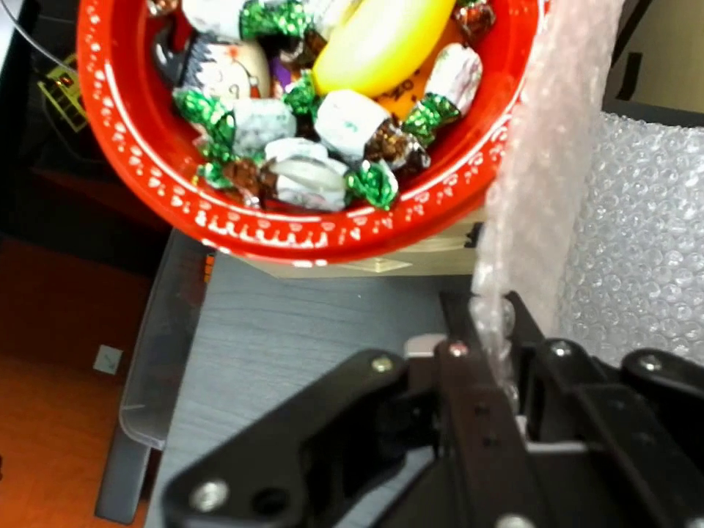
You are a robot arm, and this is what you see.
For point [592, 215] and point [590, 496], how much farther from the camera is the first? Answer: Point [592, 215] is 9.7 inches farther back.
What distance separates point [650, 216] from the camera? Answer: 12.8 inches from the camera.
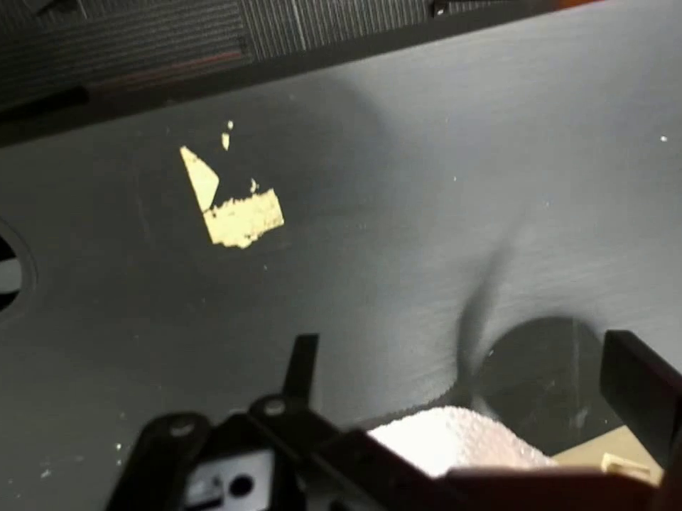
For point [399, 322] and point [664, 377], how much farther from the camera is the first? Answer: Point [399, 322] is 11.0 inches farther back.
What distance separates point [168, 96] from the camera? Answer: 13.0 inches from the camera.
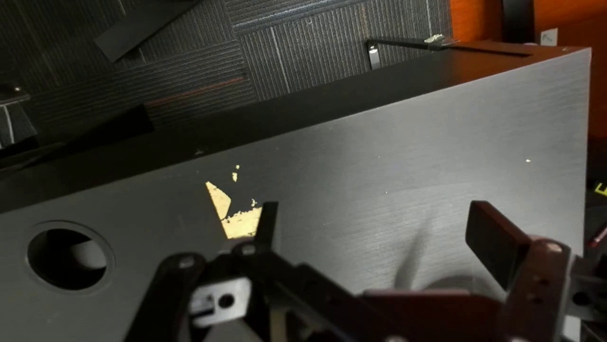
What distance separates point [533, 276] from the camera? Answer: 3.6 inches from the camera.
